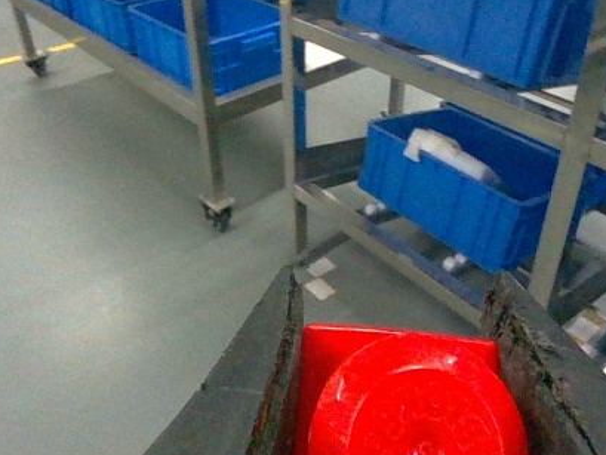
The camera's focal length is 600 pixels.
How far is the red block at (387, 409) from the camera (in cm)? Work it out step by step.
Physical size ≈ 2.6 cm
Opposite edges: (311, 409), (517, 409)
Size in the image = 517 - 311 = 206 px
Depth = focal length · physical size / size in the image = 600 · 2.6 / 206 = 7.6 cm
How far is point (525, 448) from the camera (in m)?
0.07
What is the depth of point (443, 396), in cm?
7.4
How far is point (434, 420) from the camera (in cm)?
7.2
